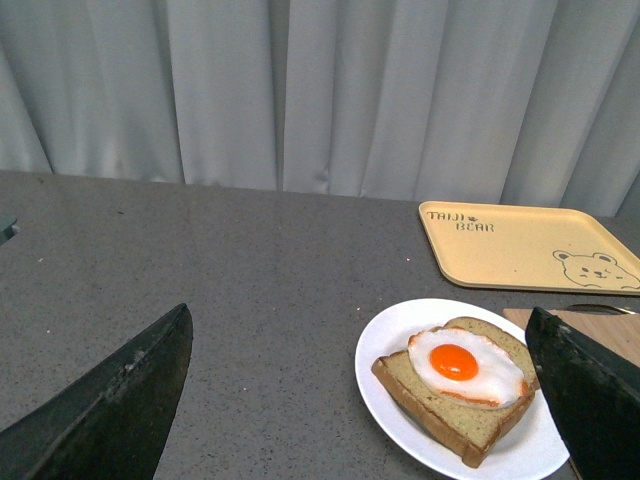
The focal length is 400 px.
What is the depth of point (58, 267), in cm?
52.6
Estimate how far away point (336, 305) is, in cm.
48.9
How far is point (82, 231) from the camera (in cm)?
60.2
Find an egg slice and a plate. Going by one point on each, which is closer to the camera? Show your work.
Egg slice: pixel (461, 364), depth ≈ 35.8 cm
Plate: pixel (390, 329), depth ≈ 42.8 cm
Depths: 35.8 < 42.8
Answer: egg slice
